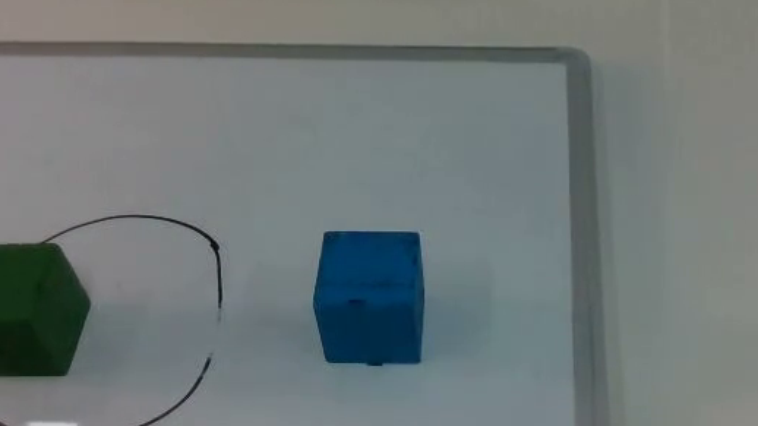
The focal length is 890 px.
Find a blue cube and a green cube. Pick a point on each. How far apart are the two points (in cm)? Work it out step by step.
Blue cube: at (370, 281), depth ≈ 42.9 cm
Green cube: at (43, 302), depth ≈ 44.1 cm
Difference across the image ≈ 16.1 cm
Depth difference = 44.1 - 42.9 = 1.2 cm
Straight-line distance = √(difference across the image² + depth difference²) = √(16.1² + 1.2²) = 16.1 cm
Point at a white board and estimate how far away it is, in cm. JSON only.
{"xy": [264, 150], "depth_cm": 58.0}
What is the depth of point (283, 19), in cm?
68.8
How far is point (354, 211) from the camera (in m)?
0.540
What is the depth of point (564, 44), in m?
0.653
